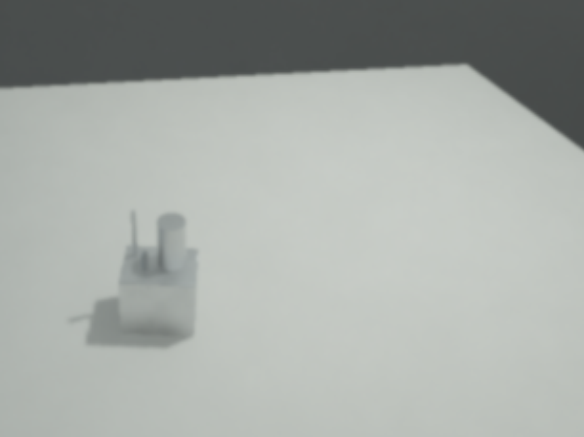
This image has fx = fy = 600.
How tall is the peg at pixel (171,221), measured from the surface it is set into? 46 millimetres
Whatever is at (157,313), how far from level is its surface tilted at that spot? 90°
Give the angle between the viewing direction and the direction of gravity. 53°
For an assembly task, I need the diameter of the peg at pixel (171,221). 26 millimetres
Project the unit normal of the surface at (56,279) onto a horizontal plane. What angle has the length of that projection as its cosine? 90°
